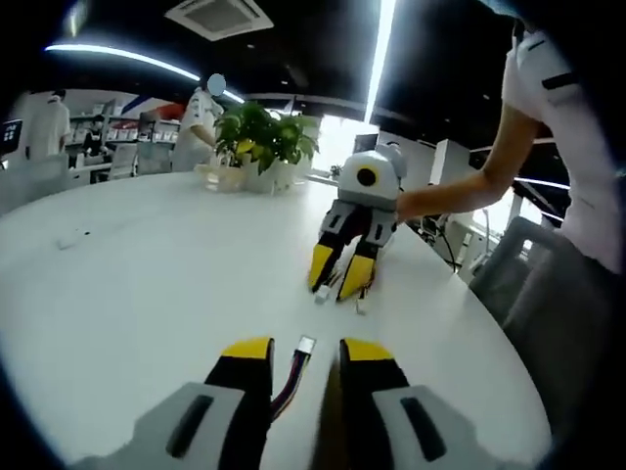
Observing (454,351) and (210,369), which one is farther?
(454,351)

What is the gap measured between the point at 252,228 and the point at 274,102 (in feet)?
19.412

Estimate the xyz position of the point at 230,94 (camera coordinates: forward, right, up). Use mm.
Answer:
(4103, -2177, 3901)

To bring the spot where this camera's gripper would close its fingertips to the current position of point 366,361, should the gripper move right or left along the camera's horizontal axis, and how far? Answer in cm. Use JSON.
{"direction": "right", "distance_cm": 2.8}

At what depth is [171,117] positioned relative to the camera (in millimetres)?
3891

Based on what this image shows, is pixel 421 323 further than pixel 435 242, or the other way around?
pixel 435 242

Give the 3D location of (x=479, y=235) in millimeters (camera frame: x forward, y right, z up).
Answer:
(2251, 2407, 98)

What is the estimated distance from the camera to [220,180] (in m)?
0.577

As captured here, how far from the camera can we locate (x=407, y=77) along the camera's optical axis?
229.6 centimetres

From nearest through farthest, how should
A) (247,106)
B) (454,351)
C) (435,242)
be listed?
(454,351) → (247,106) → (435,242)

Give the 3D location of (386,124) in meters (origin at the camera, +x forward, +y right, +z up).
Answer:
(4.430, 1.901, 3.005)

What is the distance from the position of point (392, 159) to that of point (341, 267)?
14.8 cm

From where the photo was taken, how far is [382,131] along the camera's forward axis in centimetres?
463.0

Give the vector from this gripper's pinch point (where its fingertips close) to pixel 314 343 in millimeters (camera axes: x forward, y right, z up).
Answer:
(6, 4, -19)

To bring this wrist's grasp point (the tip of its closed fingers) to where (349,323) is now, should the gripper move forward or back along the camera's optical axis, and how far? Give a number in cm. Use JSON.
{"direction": "forward", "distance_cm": 3.4}

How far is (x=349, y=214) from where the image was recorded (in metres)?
0.242

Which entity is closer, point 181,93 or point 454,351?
point 454,351

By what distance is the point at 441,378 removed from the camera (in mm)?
105

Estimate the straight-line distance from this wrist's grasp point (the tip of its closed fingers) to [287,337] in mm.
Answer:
23

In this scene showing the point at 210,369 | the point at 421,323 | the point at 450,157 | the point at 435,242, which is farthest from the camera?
the point at 450,157

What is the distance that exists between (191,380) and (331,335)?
0.102m

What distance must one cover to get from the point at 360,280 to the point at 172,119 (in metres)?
6.392

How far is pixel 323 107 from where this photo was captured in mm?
4674

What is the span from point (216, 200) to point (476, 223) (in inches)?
180.88

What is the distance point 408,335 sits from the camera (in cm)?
15.2

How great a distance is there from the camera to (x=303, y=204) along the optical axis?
0.616 metres

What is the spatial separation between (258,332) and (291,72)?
4749 mm
